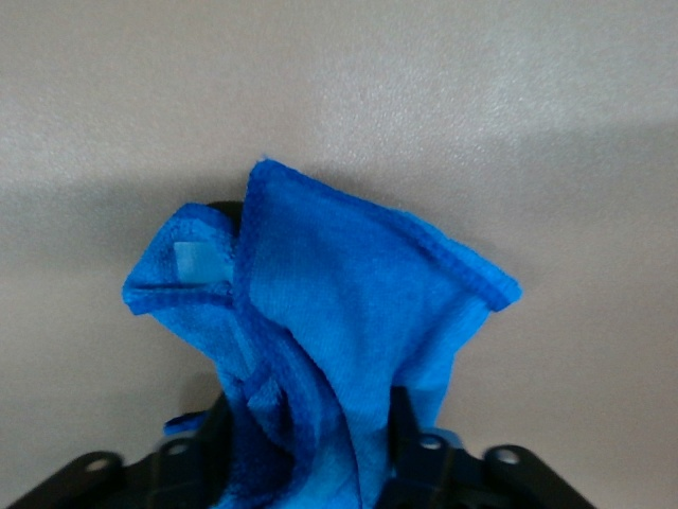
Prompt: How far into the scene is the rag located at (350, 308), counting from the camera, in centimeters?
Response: Roughly 12.7 centimeters from the viewpoint.

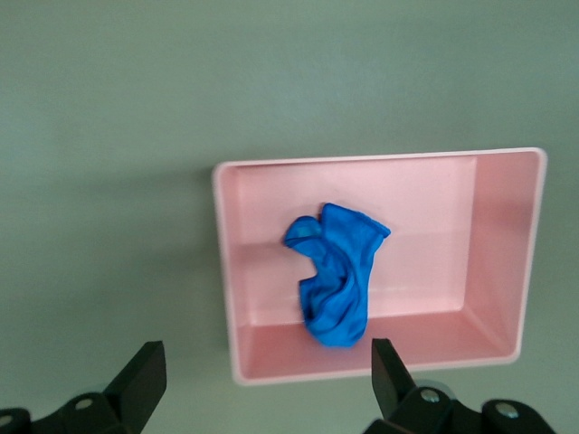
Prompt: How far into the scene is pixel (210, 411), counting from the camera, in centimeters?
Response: Roughly 49.9 centimeters from the viewpoint.

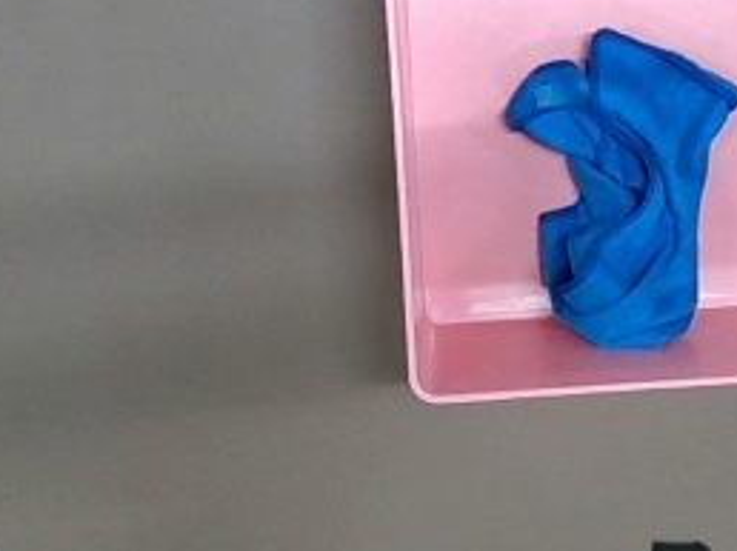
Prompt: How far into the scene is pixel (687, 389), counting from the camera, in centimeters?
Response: Roughly 66.3 centimeters from the viewpoint.

